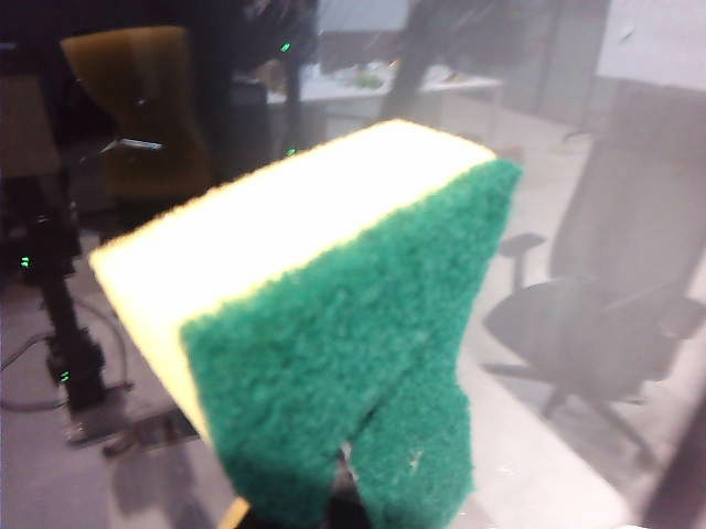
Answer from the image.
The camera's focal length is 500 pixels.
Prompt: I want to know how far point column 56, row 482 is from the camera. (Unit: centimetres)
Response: 79.9 cm.

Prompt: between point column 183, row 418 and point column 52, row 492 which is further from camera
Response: Point column 183, row 418.

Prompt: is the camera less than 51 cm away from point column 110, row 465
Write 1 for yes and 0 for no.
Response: 0

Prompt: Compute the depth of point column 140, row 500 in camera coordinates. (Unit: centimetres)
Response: 77.1 cm.

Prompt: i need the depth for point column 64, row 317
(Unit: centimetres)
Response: 77.9 cm.

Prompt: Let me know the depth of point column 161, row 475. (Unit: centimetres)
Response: 80.9 cm.

